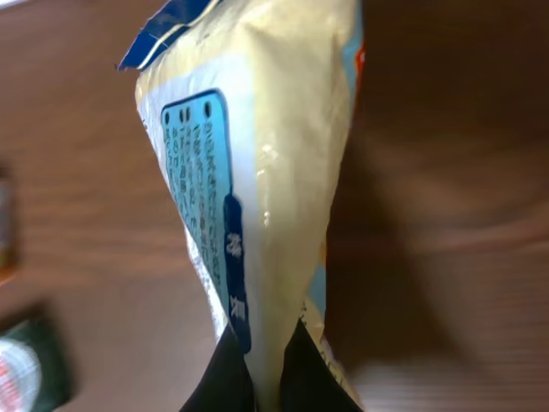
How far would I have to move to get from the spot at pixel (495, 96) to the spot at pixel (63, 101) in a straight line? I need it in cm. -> About 26.6 centimeters
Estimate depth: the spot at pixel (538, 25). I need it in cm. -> About 19.6 centimeters
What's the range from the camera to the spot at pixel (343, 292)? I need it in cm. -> About 21.5 centimeters
